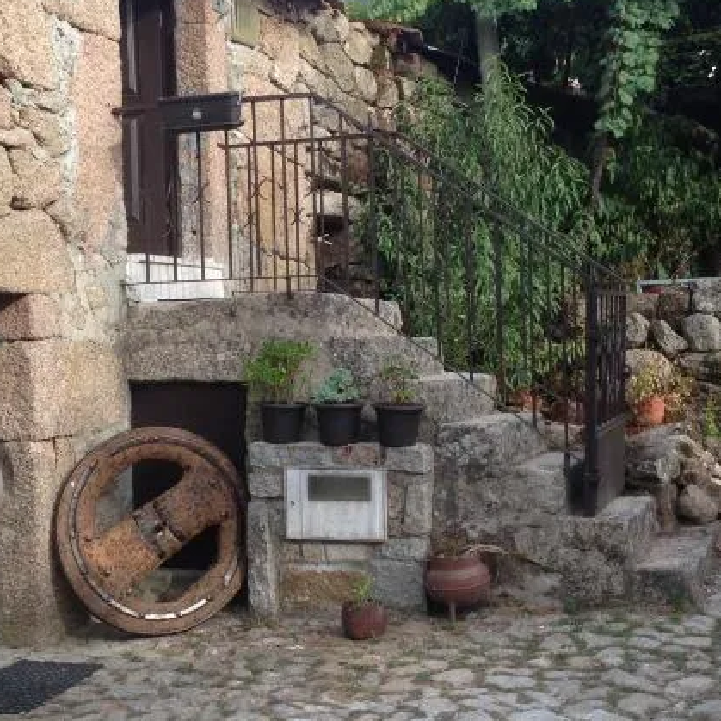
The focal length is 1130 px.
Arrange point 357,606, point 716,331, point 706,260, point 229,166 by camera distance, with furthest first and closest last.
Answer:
1. point 706,260
2. point 716,331
3. point 229,166
4. point 357,606

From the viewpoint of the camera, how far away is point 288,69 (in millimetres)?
6796

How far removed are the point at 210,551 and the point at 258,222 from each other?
168cm

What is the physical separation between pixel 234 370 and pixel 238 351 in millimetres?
88

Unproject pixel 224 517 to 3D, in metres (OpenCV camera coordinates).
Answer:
(-0.61, 0.70, 5.09)

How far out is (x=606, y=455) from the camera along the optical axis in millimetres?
5284

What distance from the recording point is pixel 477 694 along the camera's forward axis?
3.94 m

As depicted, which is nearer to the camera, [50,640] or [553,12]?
[50,640]

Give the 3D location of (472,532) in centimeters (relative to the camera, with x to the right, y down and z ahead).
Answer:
(49, 75, 498)

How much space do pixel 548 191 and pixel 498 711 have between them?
4.56m

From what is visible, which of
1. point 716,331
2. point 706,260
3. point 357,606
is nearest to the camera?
point 357,606

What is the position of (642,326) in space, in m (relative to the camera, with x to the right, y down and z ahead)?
(1.90, -0.23, 7.70)

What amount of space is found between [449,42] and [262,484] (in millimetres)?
5101

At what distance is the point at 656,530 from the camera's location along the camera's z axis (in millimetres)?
5733

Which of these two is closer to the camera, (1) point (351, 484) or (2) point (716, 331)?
(1) point (351, 484)

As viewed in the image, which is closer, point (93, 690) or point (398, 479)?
point (93, 690)

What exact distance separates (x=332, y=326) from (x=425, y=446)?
27.0 inches

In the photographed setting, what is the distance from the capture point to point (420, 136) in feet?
25.2

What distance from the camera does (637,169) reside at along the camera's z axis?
852 centimetres

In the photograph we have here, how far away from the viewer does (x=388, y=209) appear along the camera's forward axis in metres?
7.74

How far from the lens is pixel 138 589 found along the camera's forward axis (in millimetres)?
5280

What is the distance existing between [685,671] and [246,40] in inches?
160

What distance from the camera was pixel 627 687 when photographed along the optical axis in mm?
3957
